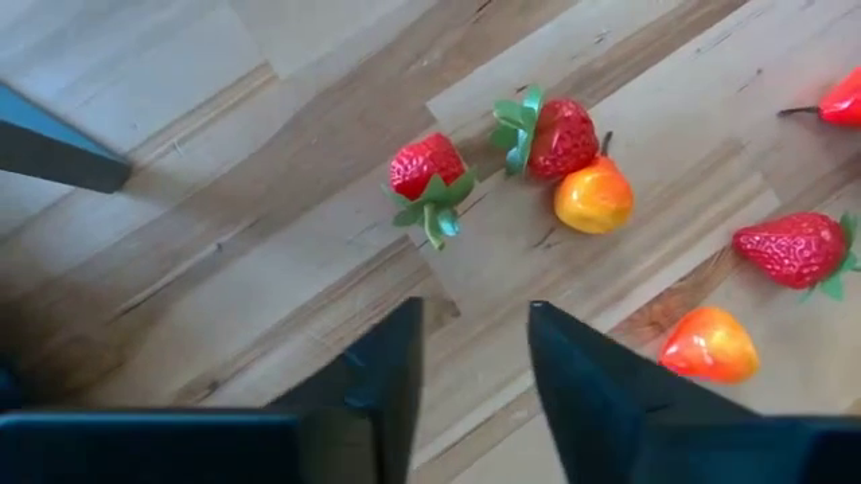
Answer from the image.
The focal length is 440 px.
Query: Name the horizontal side of the small orange fruit at (593, 196), as seen in the picture, where the gripper is.
Result: left
Query: What horizontal direction, left or right, takes the small orange fruit at (593, 196) to the strawberry at (427, 170) in this picture?
Result: left
Query: If the gripper were moved 12 cm forward, would its fingertips stop short of the small orange fruit at (593, 196)?
Result: no
Query: Hey, if I nudge the gripper 10 cm forward, are the fingertips going to end up past the strawberry at (427, 170)?
Result: yes
